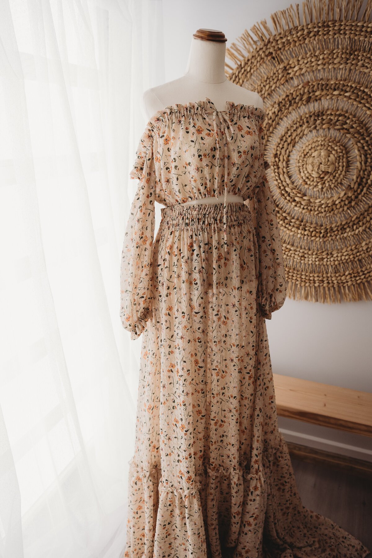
the ruffled neckline at (210, 109) depth (from camera) (m): 1.55
the elasticated waistband at (205, 215) camera depth (m): 1.59
the spot at (359, 254) vs the spot at (67, 443) farther: spot at (359, 254)
